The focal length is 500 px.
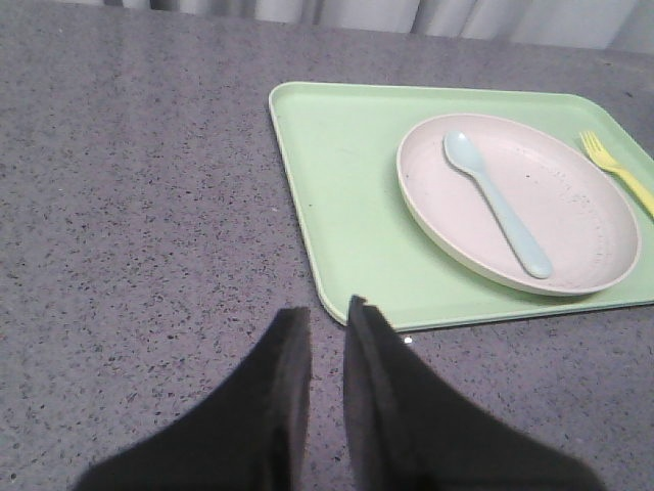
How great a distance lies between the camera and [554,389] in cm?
31.9

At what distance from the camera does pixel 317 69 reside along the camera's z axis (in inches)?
20.71

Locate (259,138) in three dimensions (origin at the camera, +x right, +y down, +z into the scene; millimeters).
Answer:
(-59, -72, 427)

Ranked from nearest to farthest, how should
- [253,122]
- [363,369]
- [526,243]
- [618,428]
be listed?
1. [363,369]
2. [618,428]
3. [526,243]
4. [253,122]

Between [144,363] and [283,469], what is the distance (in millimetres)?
226

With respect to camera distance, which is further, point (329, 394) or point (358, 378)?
point (329, 394)

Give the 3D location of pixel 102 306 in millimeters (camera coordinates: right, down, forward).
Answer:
(-131, 49, 294)

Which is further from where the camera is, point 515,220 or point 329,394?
point 515,220

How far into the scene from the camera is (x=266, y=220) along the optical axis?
0.36 m

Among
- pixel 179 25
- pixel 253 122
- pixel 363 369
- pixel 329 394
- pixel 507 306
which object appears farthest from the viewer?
pixel 179 25

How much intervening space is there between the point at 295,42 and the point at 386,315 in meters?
0.35

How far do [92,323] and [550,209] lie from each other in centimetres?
36.4

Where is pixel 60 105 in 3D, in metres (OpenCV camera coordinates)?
(-0.213, -0.093, 0.404)

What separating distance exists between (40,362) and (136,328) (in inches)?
1.93

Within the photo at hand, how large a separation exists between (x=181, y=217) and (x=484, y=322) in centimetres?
22.1

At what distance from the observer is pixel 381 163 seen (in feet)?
1.43

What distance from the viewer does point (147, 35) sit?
502mm

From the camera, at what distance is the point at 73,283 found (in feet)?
0.98

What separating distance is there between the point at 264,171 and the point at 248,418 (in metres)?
0.34

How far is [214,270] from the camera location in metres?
0.33

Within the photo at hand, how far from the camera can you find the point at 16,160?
35.7 centimetres

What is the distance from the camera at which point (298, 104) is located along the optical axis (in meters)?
0.47

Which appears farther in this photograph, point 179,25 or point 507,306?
point 179,25
